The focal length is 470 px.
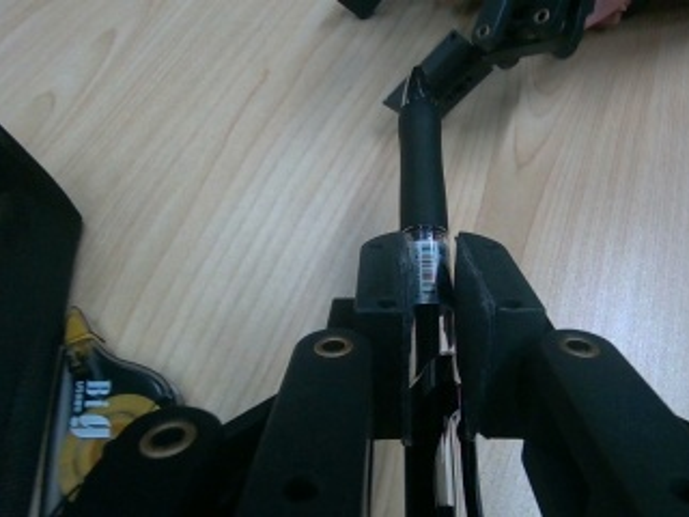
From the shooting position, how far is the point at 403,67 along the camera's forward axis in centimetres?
22.2

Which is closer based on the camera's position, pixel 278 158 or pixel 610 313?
pixel 610 313

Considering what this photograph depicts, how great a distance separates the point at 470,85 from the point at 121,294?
15.2 cm

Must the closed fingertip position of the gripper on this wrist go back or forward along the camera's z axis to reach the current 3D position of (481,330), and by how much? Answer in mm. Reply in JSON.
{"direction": "back", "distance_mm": 32}

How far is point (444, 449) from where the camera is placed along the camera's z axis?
0.086m

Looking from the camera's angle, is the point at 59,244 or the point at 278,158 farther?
the point at 278,158

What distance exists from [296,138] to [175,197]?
5.6cm

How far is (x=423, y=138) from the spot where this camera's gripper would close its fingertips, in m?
0.048

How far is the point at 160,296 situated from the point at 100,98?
4.62 inches

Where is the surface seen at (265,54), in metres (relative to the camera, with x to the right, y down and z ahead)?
(-0.039, -0.102, 0.236)

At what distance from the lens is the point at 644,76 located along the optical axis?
20.7 centimetres

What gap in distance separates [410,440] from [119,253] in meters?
0.145

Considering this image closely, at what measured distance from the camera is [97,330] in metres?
0.170

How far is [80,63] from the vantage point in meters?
0.245

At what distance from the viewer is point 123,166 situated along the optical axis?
0.207 metres

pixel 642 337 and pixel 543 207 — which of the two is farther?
pixel 543 207

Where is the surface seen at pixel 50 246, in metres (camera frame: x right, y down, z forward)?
(-0.096, -0.004, 0.161)

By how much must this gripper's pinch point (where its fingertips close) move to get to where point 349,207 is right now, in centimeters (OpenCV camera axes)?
(-1.8, -2.7, 7.4)

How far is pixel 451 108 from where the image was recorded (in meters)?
0.190

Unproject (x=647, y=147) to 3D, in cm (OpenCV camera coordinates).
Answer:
(12.8, -4.7, 18.6)

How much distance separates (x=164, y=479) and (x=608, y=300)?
0.500 ft

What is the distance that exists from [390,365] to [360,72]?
180 mm

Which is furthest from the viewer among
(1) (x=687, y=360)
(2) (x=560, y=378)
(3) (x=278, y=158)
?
(3) (x=278, y=158)

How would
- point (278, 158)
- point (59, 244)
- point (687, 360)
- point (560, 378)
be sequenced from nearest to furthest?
1. point (560, 378)
2. point (687, 360)
3. point (59, 244)
4. point (278, 158)

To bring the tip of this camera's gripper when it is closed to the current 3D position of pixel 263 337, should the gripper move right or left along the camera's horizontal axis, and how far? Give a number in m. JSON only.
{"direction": "left", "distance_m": 0.047}

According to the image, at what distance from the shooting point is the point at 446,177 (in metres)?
0.188

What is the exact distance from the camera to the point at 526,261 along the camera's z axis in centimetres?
16.6
